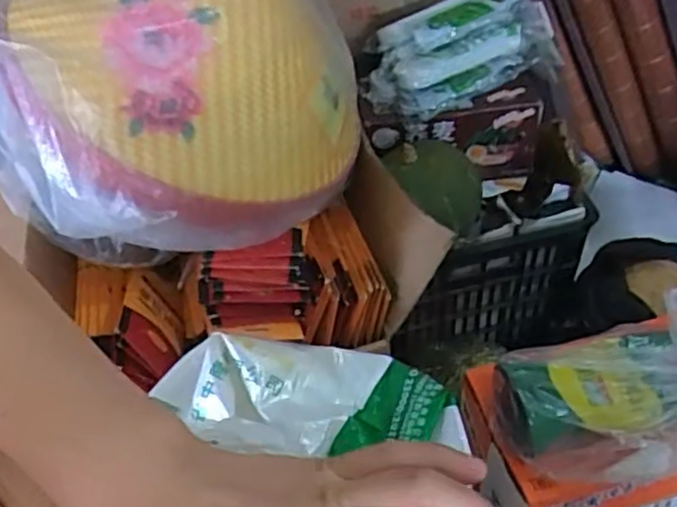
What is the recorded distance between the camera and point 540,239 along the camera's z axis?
3.254ft

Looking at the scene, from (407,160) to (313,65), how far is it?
0.620ft

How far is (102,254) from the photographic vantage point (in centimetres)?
75.2

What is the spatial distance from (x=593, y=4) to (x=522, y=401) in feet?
2.948

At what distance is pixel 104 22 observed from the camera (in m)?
0.662

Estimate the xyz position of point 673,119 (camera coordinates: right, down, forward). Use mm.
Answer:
(676, -271, 1381)

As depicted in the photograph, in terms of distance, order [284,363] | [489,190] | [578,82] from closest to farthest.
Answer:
1. [284,363]
2. [489,190]
3. [578,82]

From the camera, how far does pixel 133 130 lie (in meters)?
0.662

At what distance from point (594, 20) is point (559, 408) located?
2.954 feet

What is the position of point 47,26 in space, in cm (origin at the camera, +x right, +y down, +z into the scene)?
(-29.1, -22.7, 69.1)

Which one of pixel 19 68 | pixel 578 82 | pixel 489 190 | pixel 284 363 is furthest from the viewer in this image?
pixel 578 82

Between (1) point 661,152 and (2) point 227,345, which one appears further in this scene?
(1) point 661,152

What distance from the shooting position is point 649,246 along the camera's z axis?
1113 mm

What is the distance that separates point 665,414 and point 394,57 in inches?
23.12

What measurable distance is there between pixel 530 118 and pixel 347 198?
315 mm

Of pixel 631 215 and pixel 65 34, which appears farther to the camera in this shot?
pixel 631 215

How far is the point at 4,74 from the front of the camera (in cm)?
67.8

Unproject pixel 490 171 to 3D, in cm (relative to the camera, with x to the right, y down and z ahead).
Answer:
(23.1, -12.4, 104.5)

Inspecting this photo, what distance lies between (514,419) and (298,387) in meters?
0.210

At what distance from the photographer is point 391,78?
98.0 cm

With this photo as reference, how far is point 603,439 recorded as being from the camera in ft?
1.967

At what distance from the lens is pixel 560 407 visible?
0.626 m

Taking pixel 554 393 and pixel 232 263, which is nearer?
pixel 554 393
